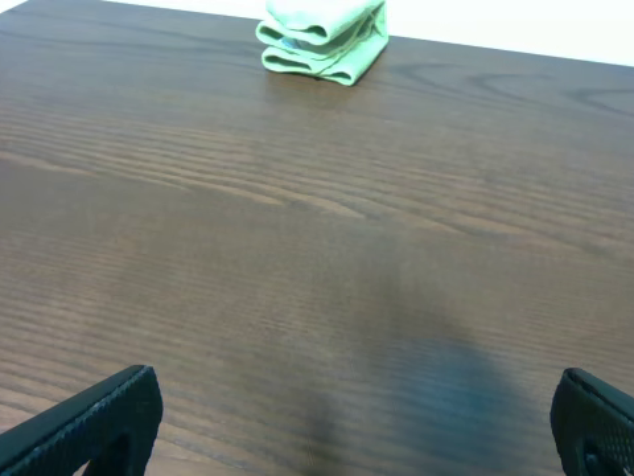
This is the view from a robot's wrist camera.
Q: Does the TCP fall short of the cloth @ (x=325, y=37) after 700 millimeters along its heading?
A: No
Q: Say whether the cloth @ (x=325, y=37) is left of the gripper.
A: Yes
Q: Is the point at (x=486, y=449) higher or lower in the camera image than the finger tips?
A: Lower
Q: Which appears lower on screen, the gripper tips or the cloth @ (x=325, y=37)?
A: The gripper tips
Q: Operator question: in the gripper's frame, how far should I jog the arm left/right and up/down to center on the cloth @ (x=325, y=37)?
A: Left: 28 millimeters, up: 64 millimeters
